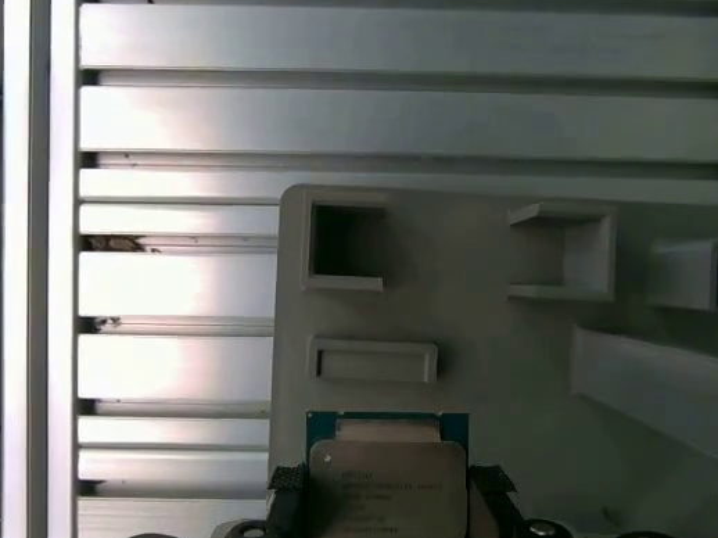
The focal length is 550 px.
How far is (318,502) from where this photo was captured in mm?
141

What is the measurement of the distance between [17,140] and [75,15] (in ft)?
0.215

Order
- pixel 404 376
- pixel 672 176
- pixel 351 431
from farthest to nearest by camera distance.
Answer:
pixel 672 176 → pixel 404 376 → pixel 351 431

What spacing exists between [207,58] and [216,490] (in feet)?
0.678

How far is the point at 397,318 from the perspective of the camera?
0.256 metres

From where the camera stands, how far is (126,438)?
26.1cm

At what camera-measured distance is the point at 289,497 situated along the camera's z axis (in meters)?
0.133

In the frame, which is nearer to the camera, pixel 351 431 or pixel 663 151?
pixel 351 431

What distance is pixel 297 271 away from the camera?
0.255 meters

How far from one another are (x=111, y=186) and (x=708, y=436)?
258 mm

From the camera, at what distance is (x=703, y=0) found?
0.265 metres

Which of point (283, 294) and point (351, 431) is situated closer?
point (351, 431)

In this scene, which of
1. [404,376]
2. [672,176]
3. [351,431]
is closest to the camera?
[351,431]

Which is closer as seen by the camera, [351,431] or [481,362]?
[351,431]

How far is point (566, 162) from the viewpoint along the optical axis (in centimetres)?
26.4

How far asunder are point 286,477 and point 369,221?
0.457 ft

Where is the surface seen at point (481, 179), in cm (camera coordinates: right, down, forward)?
(5.9, -4.3, 26.4)

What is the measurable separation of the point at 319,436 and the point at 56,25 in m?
0.235

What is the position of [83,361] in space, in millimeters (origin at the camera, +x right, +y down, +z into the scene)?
(-132, 44, 259)

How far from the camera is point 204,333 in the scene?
261mm

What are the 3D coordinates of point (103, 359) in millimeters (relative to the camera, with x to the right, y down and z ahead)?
(-122, 43, 259)

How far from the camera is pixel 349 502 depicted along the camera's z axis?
0.141 m

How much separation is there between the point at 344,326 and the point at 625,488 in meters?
0.155
